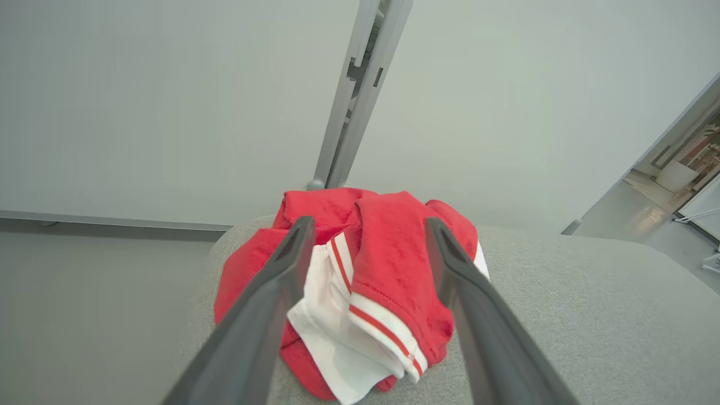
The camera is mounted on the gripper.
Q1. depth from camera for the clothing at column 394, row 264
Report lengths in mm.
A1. It's 162 mm away.

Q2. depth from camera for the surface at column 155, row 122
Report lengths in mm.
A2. It's 475 mm away.

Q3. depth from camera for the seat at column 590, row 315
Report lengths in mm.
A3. It's 339 mm away.

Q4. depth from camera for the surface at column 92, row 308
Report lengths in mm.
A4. It's 487 mm away.

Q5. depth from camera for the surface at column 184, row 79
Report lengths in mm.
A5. It's 445 mm away.

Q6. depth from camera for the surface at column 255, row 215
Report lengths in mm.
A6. It's 655 mm away.

